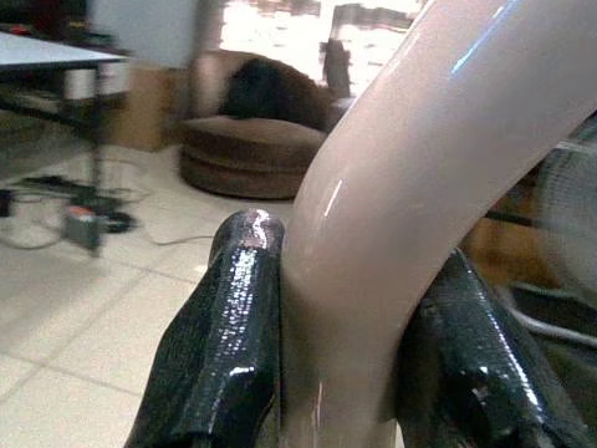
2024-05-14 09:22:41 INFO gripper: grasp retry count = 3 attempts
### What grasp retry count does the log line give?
3 attempts

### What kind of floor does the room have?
Light-coloured tiles

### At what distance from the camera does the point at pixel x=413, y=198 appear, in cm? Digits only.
6.0

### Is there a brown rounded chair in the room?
Yes, near the window

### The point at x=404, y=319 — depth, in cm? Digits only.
6.8

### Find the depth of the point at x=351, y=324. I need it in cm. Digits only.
6.8

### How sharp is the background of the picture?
It's blurry

